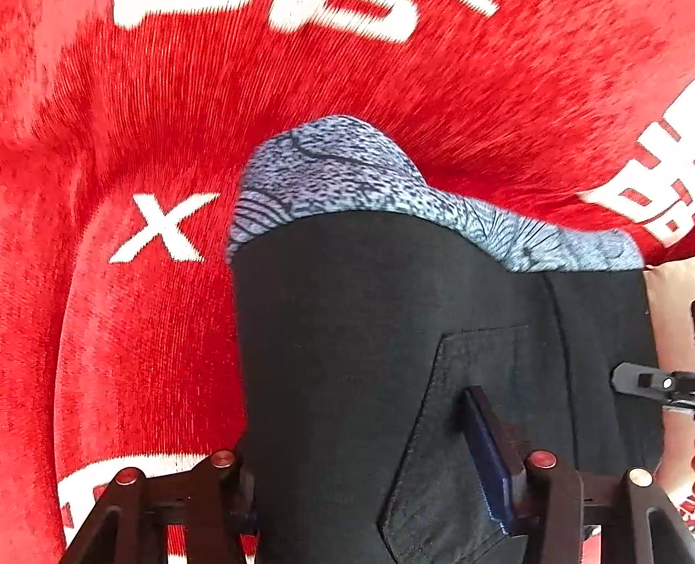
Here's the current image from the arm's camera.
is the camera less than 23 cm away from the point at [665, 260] No.
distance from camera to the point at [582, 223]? Looks like 29.7 cm.
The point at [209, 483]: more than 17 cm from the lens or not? No.
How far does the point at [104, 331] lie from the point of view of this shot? Roughly 16.4 cm.
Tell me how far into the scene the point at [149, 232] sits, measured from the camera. That's 18.8 cm.
